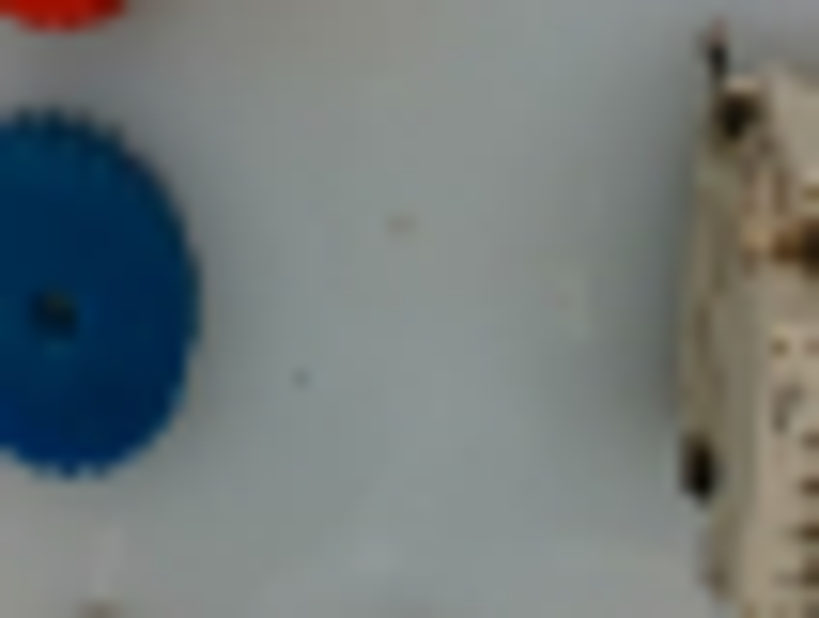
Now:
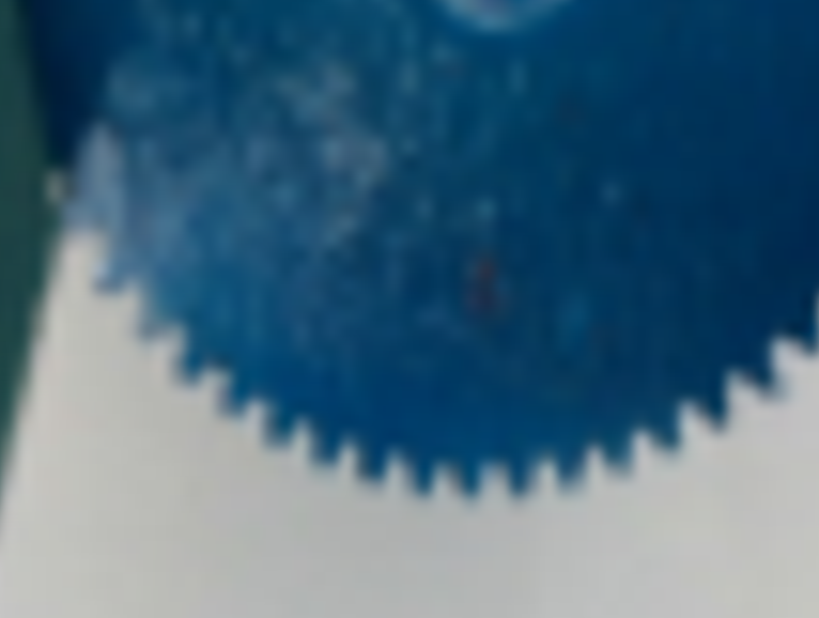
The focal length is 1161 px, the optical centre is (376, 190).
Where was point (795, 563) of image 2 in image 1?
out of view
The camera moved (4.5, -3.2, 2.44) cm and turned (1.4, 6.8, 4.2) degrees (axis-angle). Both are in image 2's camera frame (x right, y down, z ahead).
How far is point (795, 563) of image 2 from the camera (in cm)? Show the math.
Same point in image 1: out of view, so can't triangulate
Depth ≈ 23.0 cm
